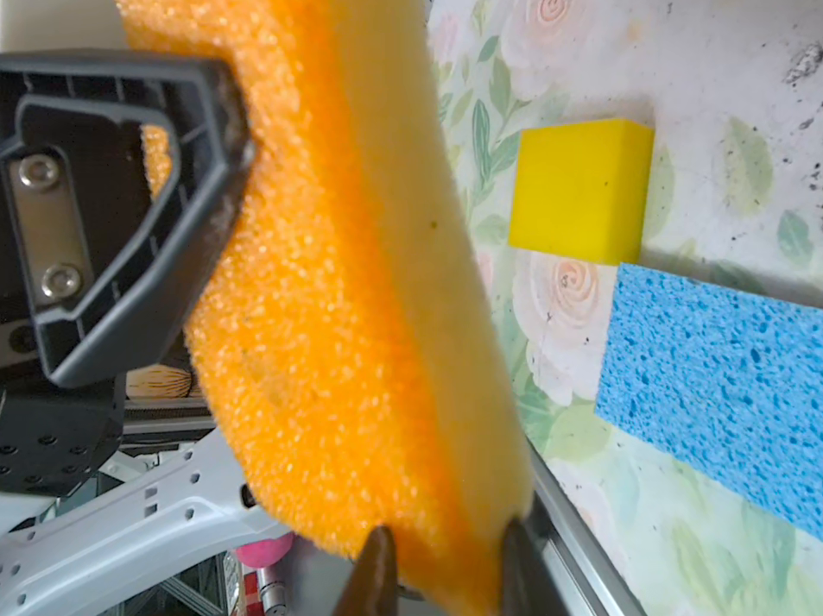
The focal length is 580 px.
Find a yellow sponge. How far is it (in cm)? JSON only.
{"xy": [580, 169], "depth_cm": 31.4}
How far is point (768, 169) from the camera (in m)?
0.253
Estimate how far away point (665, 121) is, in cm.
30.2
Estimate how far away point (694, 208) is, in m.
0.283
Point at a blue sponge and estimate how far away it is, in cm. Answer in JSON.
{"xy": [753, 385], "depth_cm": 23.5}
